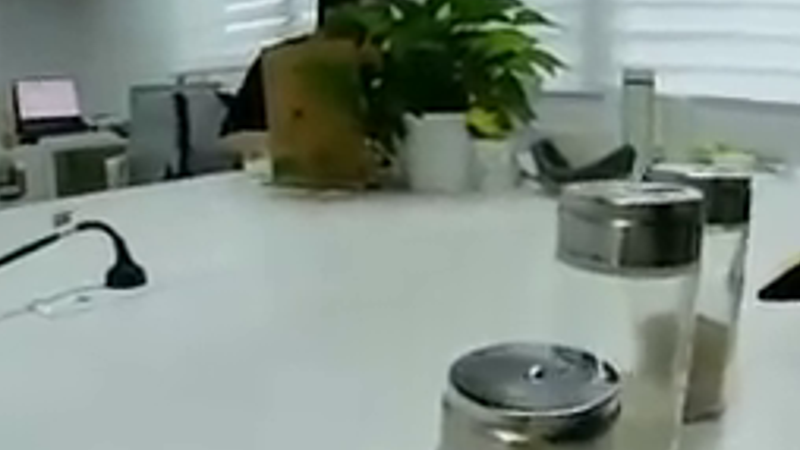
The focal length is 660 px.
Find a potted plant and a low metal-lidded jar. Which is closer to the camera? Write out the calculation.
Potted plant: at (455, 67), depth ≈ 102.2 cm
Low metal-lidded jar: at (530, 410), depth ≈ 13.8 cm
Comparison: 13.8 < 102.2
Closer to the camera: low metal-lidded jar
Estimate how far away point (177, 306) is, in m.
0.489
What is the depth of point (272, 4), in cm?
350.2
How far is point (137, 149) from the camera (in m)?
2.665
